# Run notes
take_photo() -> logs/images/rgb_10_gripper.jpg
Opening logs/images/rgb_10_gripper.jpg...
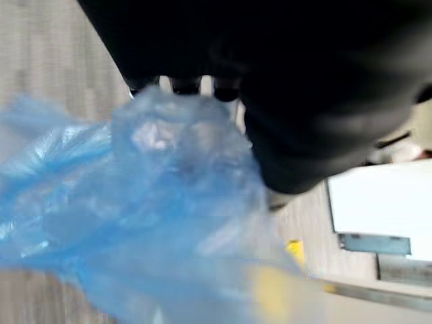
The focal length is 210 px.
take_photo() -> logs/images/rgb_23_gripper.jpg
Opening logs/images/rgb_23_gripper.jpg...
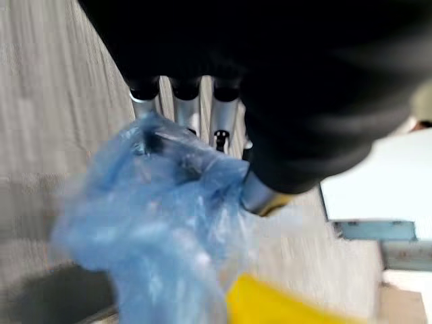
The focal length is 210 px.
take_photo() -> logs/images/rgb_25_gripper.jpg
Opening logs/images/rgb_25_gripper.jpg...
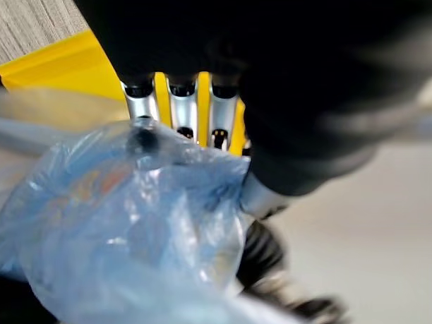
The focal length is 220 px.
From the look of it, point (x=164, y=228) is 9.0 centimetres from the camera.
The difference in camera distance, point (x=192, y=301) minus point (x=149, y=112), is -3.8 centimetres.
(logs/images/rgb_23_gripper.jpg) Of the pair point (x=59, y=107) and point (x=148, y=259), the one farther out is point (x=59, y=107).
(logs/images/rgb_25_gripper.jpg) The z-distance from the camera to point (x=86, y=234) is 9.6 centimetres.
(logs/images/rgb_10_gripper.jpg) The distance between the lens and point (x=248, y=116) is 8.1 centimetres.
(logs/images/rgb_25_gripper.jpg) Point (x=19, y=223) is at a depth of 11.8 centimetres.
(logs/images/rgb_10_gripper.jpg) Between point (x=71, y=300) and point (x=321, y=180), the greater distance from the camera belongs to point (x=71, y=300).
